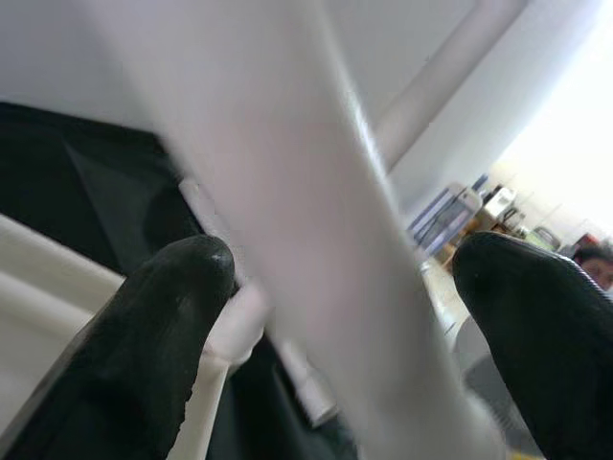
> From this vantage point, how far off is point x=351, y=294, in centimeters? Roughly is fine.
That's 8 cm.
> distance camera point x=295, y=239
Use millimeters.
The depth is 83 mm.
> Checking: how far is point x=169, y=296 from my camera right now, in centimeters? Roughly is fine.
Its depth is about 7 cm.
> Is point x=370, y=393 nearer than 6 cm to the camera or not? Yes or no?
No
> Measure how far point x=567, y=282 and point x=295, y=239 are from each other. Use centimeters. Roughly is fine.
That's roughly 5 cm.
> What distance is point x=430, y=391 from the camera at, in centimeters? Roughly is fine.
9 cm from the camera.
